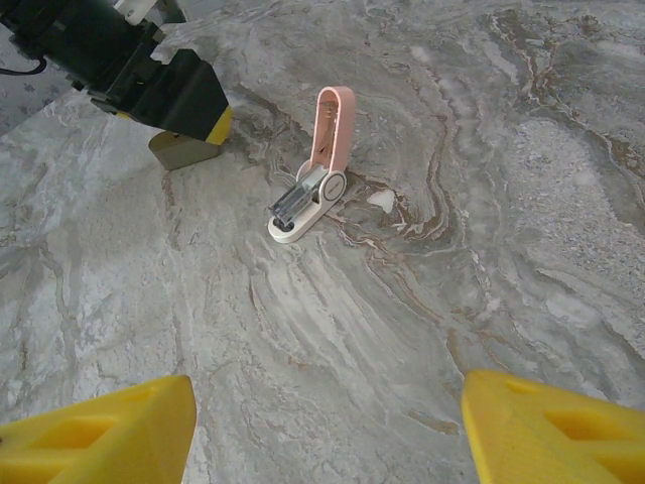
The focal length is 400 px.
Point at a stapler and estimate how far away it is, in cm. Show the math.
Pixel: (320, 180)
Edge pixels: (287, 242), (353, 94)
Size in pixels = sqrt((353 - 287)^2 + (242 - 94)^2) = 162 px
Actual size ≈ 10.9 cm
Depth = focal length * actual size / size in pixels = 400 * 10.9 / 162 = 26.9 cm
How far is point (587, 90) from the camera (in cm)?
28.6
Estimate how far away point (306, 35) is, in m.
0.45
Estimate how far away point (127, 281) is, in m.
0.31
